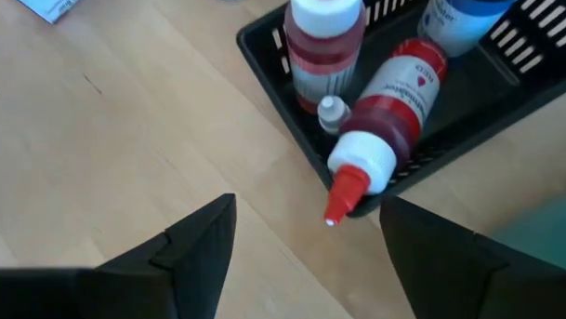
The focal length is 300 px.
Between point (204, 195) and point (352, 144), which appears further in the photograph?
point (204, 195)

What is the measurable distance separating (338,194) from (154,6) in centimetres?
21.2

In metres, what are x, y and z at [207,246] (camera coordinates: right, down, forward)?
(-0.019, 0.022, 0.076)

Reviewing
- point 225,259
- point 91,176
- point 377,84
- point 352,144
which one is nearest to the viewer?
point 225,259

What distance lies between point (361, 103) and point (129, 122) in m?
0.16

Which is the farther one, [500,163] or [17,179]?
[17,179]

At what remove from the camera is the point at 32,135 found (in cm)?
22.1

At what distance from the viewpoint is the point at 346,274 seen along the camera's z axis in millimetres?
177

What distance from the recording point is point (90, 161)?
212 mm

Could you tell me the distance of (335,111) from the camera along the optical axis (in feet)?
0.50

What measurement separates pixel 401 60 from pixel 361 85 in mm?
41

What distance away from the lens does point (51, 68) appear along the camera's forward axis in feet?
0.76

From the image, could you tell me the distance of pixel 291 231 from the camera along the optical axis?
186 mm

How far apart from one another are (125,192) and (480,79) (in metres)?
0.24

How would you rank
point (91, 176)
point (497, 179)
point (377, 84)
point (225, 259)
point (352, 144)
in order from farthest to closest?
point (91, 176) → point (497, 179) → point (377, 84) → point (352, 144) → point (225, 259)

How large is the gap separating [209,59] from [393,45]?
12.9 cm

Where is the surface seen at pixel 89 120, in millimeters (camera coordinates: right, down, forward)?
(-141, -29, 219)

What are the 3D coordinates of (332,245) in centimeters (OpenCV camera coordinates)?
(3.0, 5.1, 18.2)

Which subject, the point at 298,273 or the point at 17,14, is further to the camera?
the point at 17,14

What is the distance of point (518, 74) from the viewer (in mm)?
187

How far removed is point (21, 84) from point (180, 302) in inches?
10.39

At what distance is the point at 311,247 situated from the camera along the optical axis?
0.599 feet

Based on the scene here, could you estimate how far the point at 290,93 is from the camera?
0.20 metres
